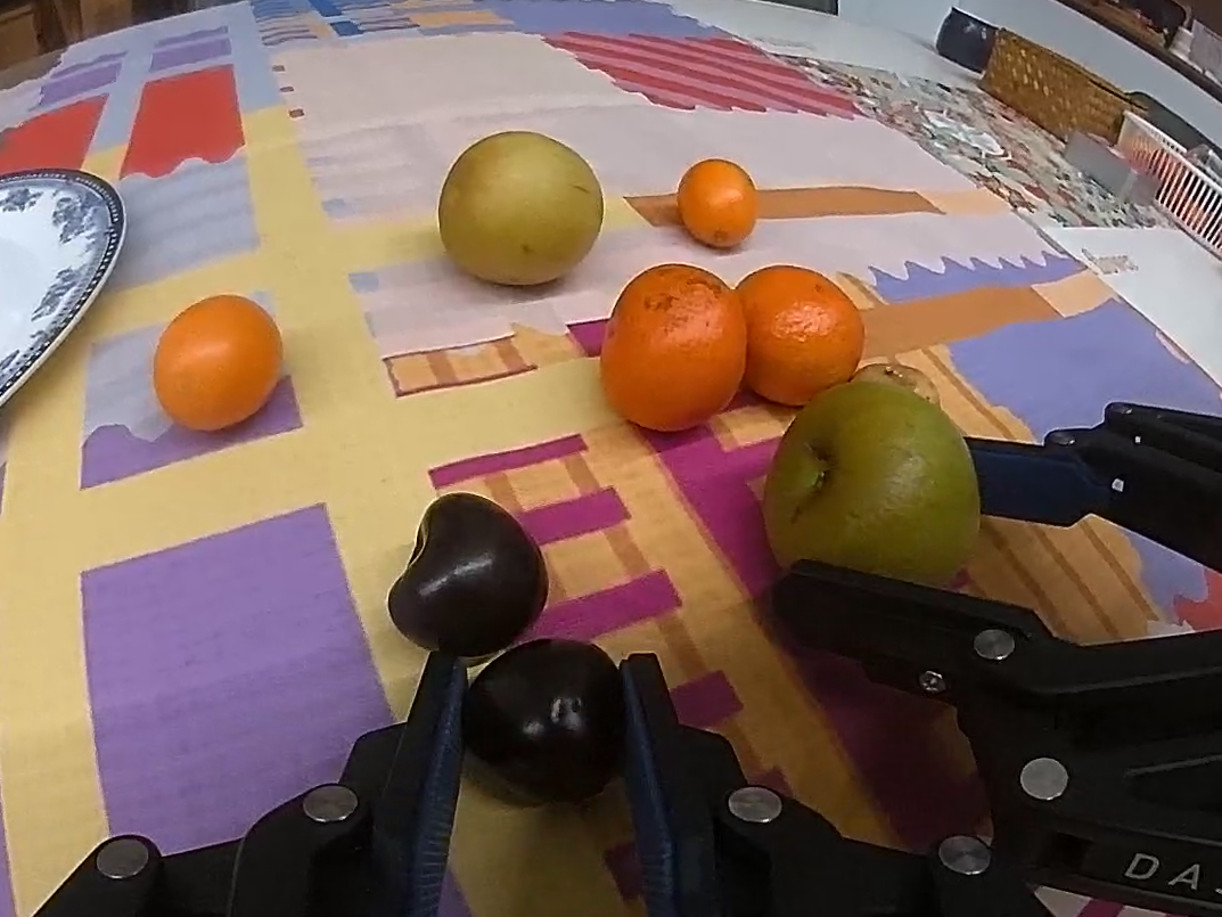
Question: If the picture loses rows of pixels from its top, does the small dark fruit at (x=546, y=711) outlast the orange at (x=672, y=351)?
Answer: yes

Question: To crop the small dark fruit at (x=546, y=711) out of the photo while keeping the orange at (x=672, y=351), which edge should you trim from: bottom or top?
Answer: bottom

